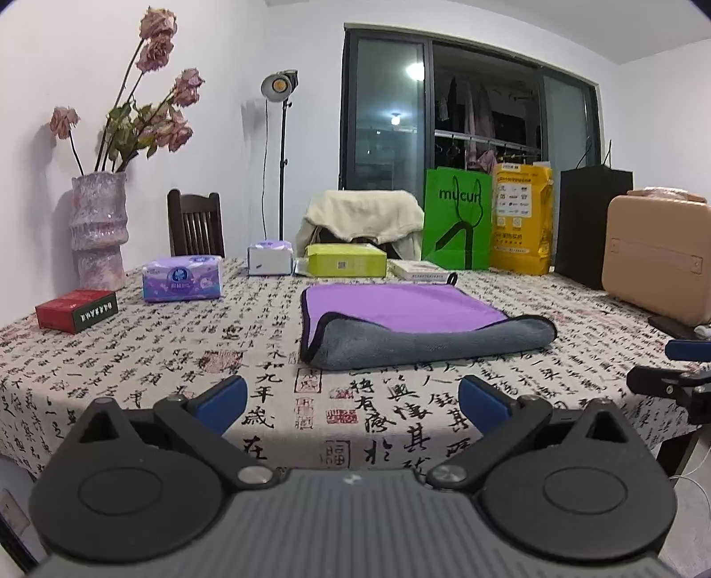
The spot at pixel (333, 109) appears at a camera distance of 198 centimetres.
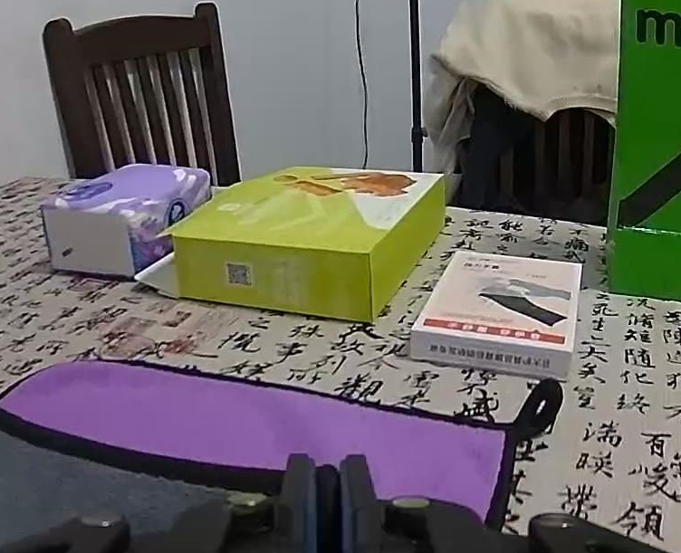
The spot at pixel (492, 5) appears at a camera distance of 123 centimetres.
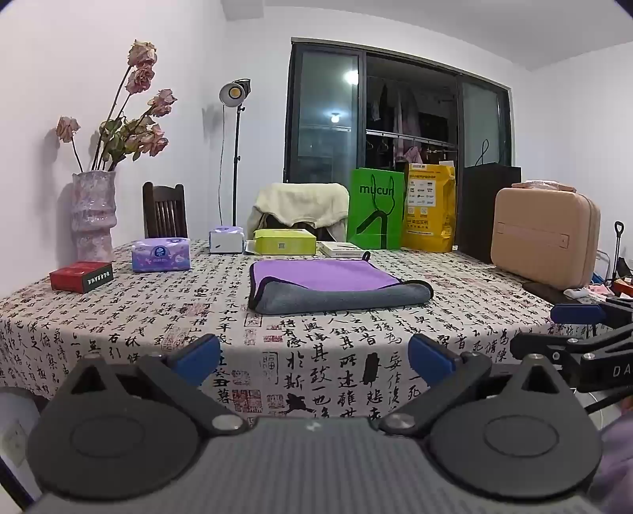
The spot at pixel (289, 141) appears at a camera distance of 226 centimetres.
